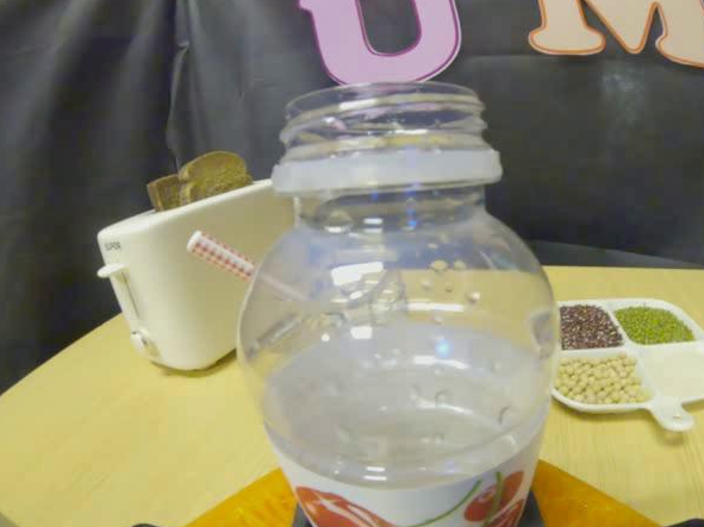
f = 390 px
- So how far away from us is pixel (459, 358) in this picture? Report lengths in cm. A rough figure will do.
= 6
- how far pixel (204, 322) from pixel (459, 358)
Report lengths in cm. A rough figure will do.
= 33
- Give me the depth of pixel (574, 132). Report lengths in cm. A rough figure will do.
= 48
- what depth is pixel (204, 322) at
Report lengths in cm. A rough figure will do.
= 34
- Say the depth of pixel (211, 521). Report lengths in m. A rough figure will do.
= 0.08
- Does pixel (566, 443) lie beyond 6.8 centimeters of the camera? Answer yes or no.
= Yes
